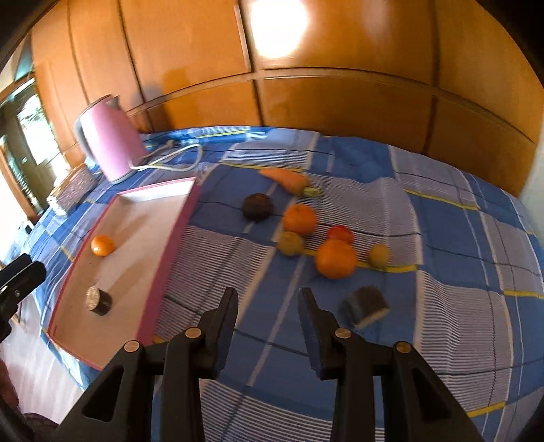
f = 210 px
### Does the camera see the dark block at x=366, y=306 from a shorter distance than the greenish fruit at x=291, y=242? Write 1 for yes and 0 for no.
1

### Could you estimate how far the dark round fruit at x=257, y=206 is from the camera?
approximately 26.5 cm

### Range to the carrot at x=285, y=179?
approximately 29.8 cm

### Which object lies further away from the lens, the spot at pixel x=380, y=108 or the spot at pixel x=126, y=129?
the spot at pixel x=126, y=129

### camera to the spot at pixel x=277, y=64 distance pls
approximately 32.4 cm

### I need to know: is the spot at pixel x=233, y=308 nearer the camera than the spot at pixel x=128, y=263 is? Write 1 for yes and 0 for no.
1

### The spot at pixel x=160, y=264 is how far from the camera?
approximately 20.3 cm

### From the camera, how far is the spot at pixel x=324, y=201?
approximately 27.9 cm

